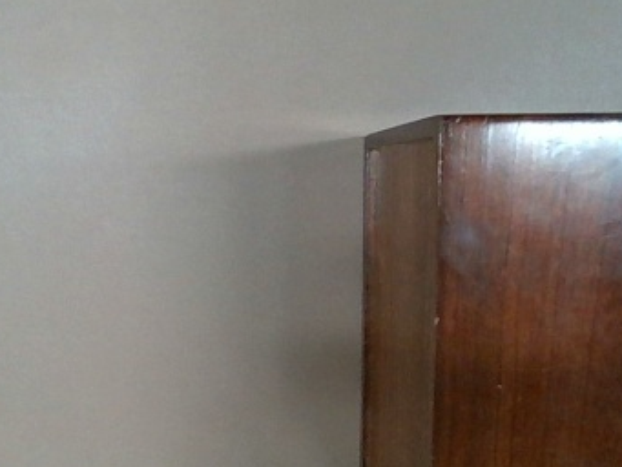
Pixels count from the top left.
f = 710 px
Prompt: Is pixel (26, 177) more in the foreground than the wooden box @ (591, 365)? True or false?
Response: False.

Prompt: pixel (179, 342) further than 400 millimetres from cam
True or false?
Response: True.

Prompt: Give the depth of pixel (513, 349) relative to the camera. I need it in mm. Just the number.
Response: 414

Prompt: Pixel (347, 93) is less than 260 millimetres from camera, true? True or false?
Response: False.

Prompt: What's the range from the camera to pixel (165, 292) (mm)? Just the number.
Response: 598

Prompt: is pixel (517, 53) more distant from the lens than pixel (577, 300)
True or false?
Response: True.

